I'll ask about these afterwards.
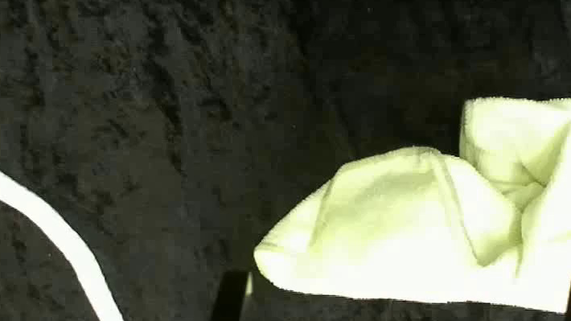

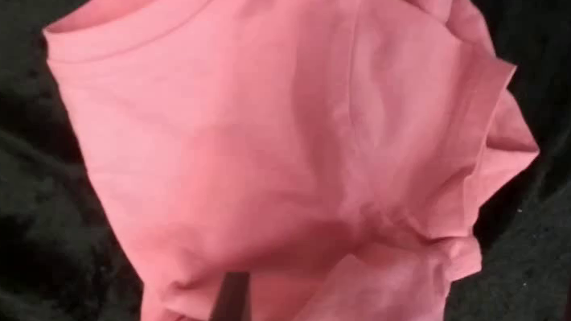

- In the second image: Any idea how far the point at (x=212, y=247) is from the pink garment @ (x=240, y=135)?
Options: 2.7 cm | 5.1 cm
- 5.1 cm
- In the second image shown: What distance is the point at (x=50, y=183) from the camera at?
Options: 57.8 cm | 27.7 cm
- 27.7 cm
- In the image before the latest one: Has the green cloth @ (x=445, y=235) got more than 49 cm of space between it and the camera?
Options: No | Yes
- No
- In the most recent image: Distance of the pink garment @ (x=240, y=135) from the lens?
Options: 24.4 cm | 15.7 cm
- 24.4 cm
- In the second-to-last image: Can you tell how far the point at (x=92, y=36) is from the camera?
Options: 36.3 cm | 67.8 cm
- 36.3 cm
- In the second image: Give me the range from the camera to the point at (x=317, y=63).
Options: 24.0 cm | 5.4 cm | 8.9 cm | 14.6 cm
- 24.0 cm
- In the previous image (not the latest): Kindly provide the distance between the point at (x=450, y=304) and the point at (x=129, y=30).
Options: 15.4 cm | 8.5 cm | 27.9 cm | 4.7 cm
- 27.9 cm
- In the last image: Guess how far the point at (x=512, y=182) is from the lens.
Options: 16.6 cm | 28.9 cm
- 28.9 cm
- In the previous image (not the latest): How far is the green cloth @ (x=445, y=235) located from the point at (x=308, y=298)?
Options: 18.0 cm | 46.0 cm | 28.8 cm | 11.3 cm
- 11.3 cm
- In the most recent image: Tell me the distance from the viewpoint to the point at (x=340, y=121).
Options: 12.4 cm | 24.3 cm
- 24.3 cm
